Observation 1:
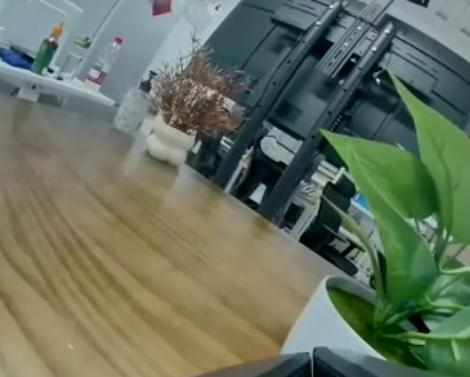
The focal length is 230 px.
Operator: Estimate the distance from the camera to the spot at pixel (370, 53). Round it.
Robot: 64 cm.
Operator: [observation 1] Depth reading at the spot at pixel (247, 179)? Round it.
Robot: 201 cm.
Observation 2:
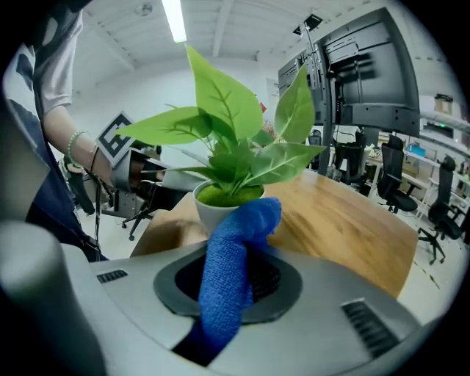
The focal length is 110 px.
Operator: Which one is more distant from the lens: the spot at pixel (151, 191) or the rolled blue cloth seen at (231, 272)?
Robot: The spot at pixel (151, 191).
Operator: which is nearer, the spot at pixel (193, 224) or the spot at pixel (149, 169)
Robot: The spot at pixel (149, 169).
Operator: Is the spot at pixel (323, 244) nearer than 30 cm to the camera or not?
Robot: Yes.
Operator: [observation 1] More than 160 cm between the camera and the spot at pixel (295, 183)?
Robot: No.
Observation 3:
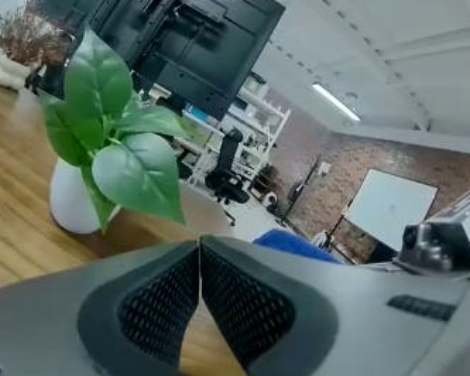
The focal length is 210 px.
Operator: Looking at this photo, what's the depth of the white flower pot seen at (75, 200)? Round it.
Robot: 19 cm.
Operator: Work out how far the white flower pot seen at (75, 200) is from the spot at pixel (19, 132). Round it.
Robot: 27 cm.
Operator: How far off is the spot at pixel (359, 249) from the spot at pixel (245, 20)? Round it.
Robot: 360 cm.
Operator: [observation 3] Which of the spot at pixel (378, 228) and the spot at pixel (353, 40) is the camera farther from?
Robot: The spot at pixel (378, 228).
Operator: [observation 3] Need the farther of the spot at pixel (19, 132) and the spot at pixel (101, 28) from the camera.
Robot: The spot at pixel (101, 28).
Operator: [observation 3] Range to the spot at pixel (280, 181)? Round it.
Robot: 472 cm.
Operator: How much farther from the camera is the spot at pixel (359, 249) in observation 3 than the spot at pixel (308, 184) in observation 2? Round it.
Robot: 297 cm.
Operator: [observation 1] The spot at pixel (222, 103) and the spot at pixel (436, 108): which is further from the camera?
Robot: The spot at pixel (436, 108).
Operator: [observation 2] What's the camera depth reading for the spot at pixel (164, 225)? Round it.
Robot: 20 cm.
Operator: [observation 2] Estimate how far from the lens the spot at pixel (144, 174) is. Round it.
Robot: 14 cm.
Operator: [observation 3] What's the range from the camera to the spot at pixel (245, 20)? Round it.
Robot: 80 cm.
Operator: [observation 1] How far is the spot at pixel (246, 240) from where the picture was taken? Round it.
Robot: 37 cm.
